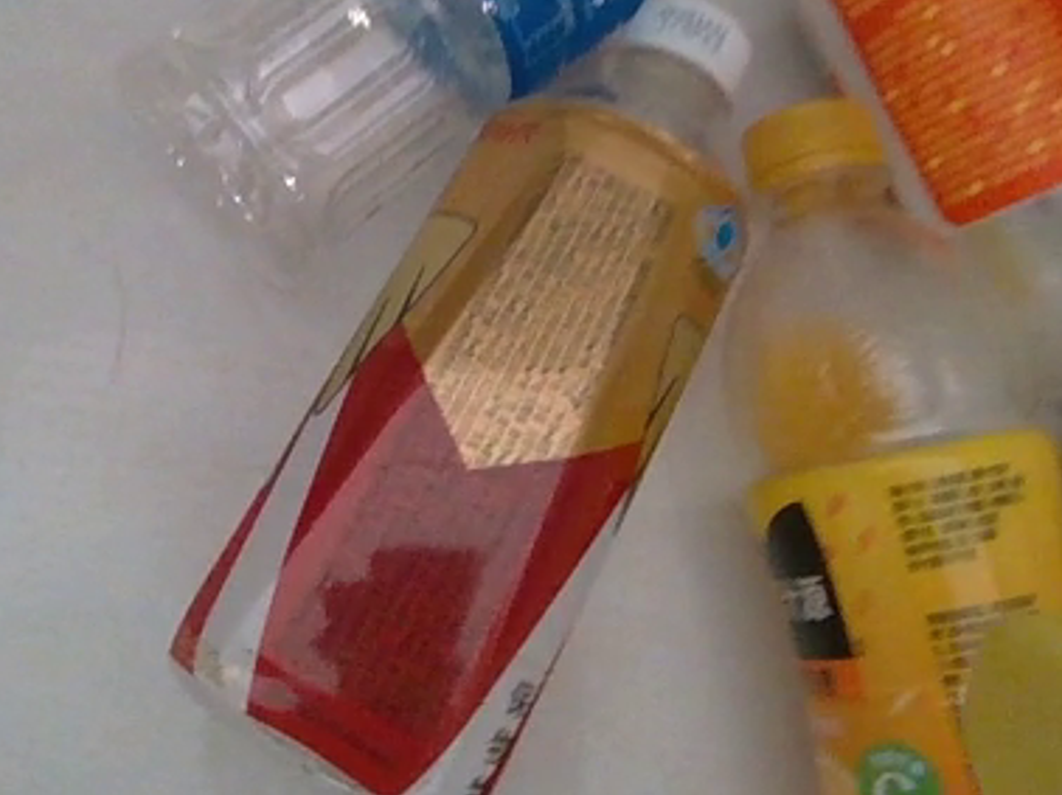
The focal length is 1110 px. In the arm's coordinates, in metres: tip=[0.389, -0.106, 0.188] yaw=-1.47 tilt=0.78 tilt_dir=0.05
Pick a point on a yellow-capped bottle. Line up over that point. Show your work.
Yellow-capped bottle: pixel (908, 504)
Going straight down, the gripper lands at: (393, 657)
Error right in the image: about 0.097 m
Error up in the image: about 0.026 m
Image right, in the arm's axes = (cos(yaw), sin(yaw)) = (cos(-1.47), sin(-1.47)) = (0.101, -0.995)
Image up, in the arm's axes = (-sin(yaw), cos(yaw)) = (0.995, 0.101)
Move = error right * image right + error up * image up = 0.097 * (0.101, -0.995) + 0.026 * (0.995, 0.101) = (0.036, -0.094) m
New position = tip + move = (0.389, -0.106) + (0.036, -0.094) = (0.425, -0.200) m
Length of the move = sqrt(0.036^2 + (-0.094)^2) = 0.101 m
Already lined up (within 0.02 m)? 0.101 >= 0.02, so no
